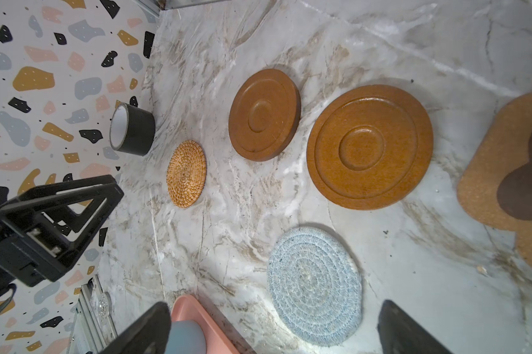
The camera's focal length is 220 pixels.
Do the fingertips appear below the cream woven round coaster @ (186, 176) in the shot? Yes
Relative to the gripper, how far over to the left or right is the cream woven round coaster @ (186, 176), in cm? Left 14.5 centimeters
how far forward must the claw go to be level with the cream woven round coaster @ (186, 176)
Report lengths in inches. 10.8 inches
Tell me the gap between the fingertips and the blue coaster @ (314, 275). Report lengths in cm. 13.4 centimeters
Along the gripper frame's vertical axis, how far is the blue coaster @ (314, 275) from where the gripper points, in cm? Down 8.4 centimeters
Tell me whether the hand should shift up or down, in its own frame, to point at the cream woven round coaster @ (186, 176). Down
